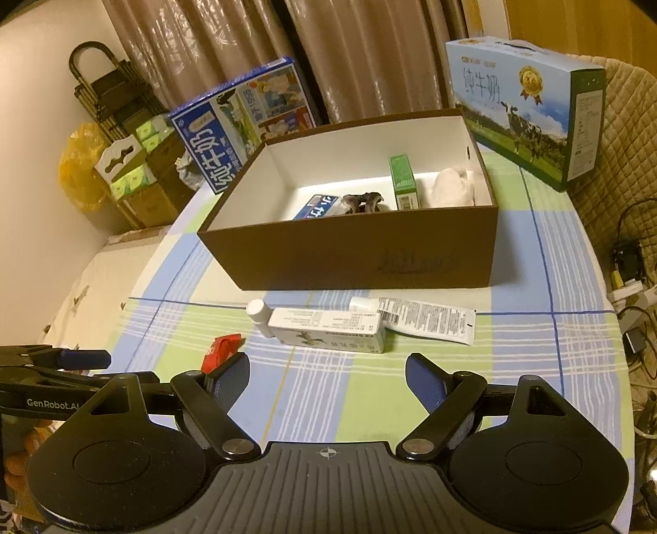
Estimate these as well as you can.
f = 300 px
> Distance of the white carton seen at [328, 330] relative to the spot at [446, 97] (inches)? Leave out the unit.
52.9
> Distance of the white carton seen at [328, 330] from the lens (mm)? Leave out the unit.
315
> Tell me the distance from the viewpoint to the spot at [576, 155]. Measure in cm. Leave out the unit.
32.4
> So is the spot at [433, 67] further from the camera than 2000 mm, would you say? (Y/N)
N.
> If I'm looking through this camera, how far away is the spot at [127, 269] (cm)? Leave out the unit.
119.8
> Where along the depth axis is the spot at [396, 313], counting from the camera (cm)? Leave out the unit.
32.9
